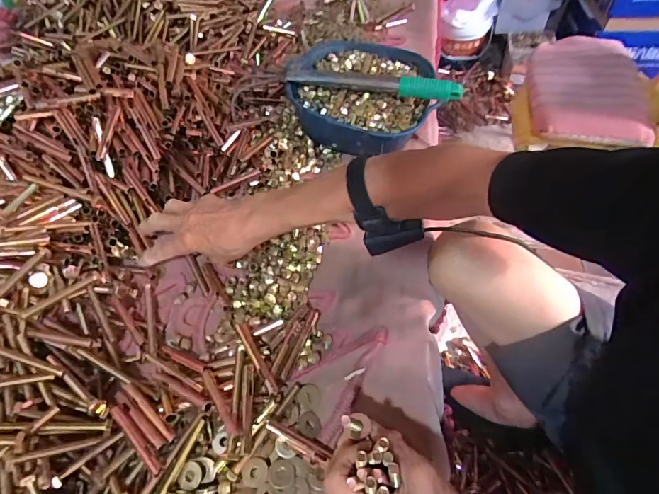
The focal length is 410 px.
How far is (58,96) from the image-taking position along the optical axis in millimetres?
603

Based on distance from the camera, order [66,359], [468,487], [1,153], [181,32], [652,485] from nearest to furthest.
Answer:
[652,485]
[66,359]
[1,153]
[468,487]
[181,32]

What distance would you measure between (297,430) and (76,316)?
0.325 meters

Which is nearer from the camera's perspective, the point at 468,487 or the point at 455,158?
the point at 455,158

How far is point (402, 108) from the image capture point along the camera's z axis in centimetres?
61.3

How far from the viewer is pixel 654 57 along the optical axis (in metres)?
1.377

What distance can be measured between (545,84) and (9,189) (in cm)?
110.1

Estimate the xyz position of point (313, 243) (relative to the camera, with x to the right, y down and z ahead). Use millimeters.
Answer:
(-21, -4, 550)

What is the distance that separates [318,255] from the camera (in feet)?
1.810

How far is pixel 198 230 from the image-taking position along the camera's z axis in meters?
0.490

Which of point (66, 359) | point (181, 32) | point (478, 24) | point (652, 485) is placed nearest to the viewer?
point (652, 485)

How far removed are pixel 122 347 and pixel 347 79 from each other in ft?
1.535

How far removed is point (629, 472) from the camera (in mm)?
398

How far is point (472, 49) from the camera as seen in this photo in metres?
1.540

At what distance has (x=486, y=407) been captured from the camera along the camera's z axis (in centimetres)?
73.7

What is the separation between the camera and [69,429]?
40.3cm

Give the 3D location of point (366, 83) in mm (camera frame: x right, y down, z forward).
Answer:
(54, -236, 595)

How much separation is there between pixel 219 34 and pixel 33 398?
2.407 ft

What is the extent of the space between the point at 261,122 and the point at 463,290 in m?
0.400

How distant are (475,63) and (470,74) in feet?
0.184

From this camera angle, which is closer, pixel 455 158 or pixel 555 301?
pixel 455 158

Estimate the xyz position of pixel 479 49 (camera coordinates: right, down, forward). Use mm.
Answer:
(564, -742, 1554)

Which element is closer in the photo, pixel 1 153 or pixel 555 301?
pixel 555 301
